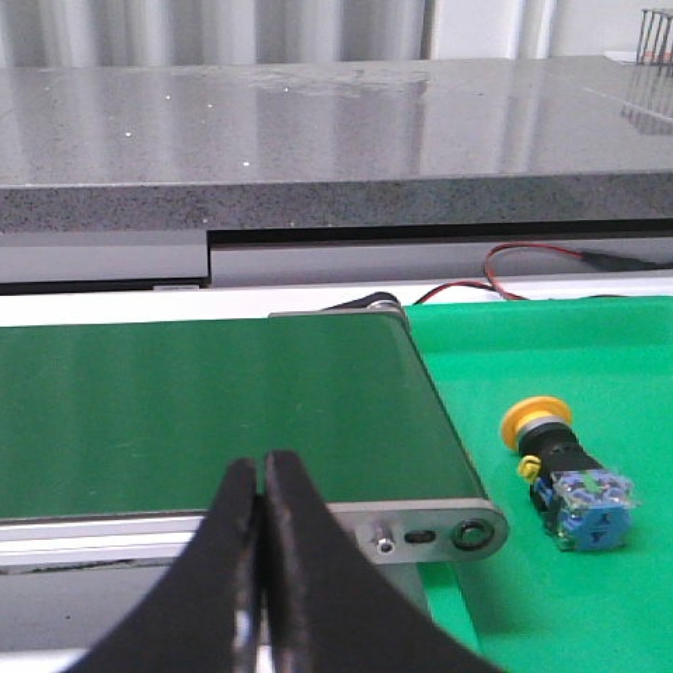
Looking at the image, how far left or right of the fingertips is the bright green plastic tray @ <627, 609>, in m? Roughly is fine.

right by 0.15

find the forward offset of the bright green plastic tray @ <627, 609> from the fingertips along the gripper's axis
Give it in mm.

137

